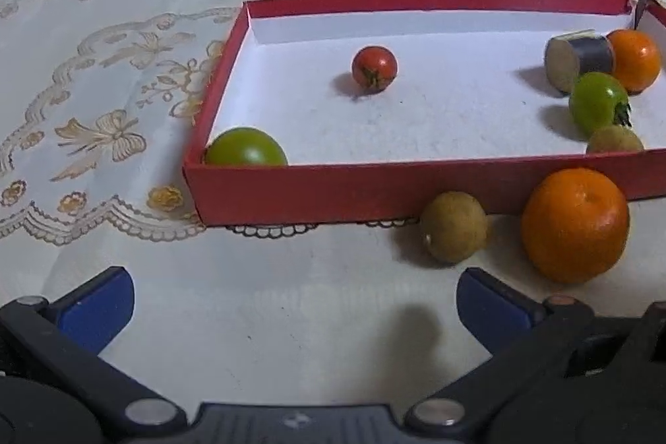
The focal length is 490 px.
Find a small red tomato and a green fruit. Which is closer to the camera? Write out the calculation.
Small red tomato: pixel (374, 68), depth ≈ 26.7 cm
Green fruit: pixel (242, 146), depth ≈ 20.3 cm
Depths: 20.3 < 26.7
Closer to the camera: green fruit
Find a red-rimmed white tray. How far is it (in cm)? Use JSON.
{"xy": [469, 117], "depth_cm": 25.5}
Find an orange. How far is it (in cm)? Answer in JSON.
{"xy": [575, 218], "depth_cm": 15.1}
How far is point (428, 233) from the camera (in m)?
0.177
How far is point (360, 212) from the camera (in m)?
0.199
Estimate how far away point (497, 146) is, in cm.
23.3
